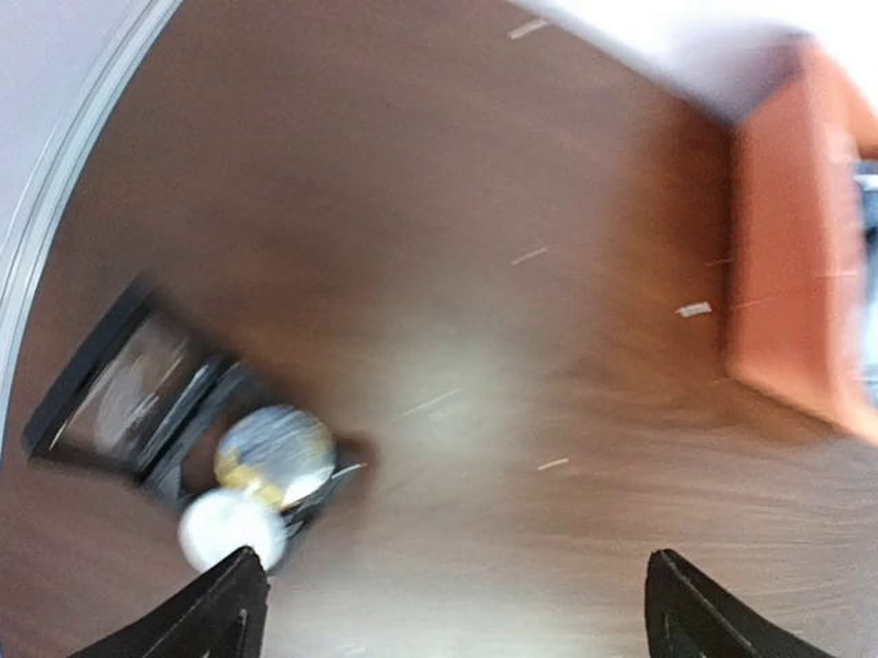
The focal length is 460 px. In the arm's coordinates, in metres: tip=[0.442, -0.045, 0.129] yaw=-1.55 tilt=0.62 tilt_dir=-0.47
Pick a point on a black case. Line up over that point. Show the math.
Black case: at (117, 398)
Spot straight below the gripper: (374, 487)
Offset right in the image ≈ -0.118 m
Offset up in the image ≈ 0.035 m
Image right, in the arm's axes = (cos(yaw), sin(yaw)) = (cos(-1.55), sin(-1.55)) = (0.021, -1.000)
Image up, in the arm's axes = (-sin(yaw), cos(yaw)) = (1.000, 0.021)
Move = offset right * image right + offset up * image up = -0.118 * (0.021, -1.000) + 0.035 * (1.000, 0.021) = (0.033, 0.119) m
New position = tip + move = (0.442, -0.045) + (0.033, 0.119) = (0.475, 0.074) m
Distance to move = sqrt(0.033^2 + 0.119^2) = 0.123 m
Already lined up (within 0.02 m)? 0.123 >= 0.02, so no
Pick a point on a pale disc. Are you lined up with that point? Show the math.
Pale disc: at (231, 532)
Spot straight below the gripper: (374, 487)
Offset right in the image ≈ -0.063 m
Offset up in the image ≈ -0.018 m
Image right, in the arm's axes = (cos(yaw), sin(yaw)) = (cos(-1.55), sin(-1.55)) = (0.021, -1.000)
Image up, in the arm's axes = (-sin(yaw), cos(yaw)) = (1.000, 0.021)
Move = offset right * image right + offset up * image up = -0.063 * (0.021, -1.000) + (-0.018) * (1.000, 0.021) = (-0.019, 0.063) m
New position = tip + move = (0.442, -0.045) + (-0.019, 0.063) = (0.423, 0.018) m
Distance to move = sqrt((-0.019)^2 + 0.063^2) = 0.066 m
Lined up (within 0.02 m)? 0.066 >= 0.02, so no
